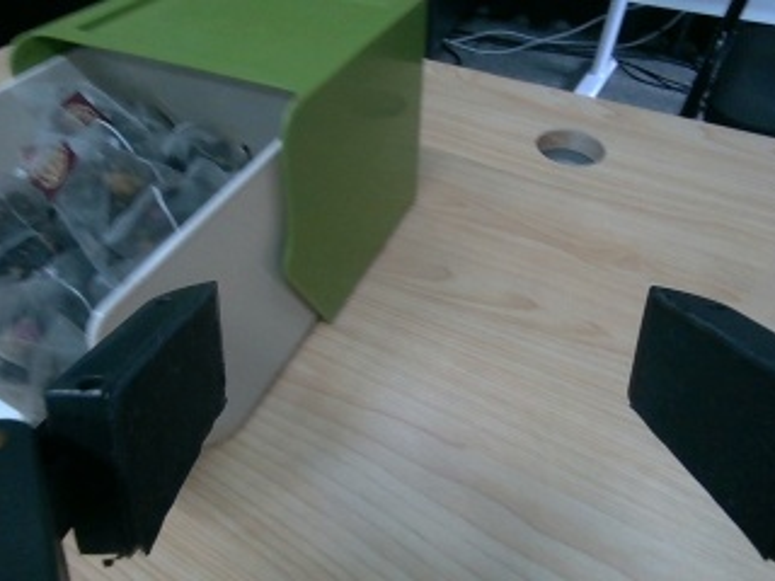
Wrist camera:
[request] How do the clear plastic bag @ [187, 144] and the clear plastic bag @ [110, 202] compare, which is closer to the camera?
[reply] the clear plastic bag @ [110, 202]
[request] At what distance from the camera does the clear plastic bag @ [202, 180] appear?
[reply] 20.4 cm
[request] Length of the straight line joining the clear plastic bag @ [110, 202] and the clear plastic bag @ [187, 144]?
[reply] 5.8 cm
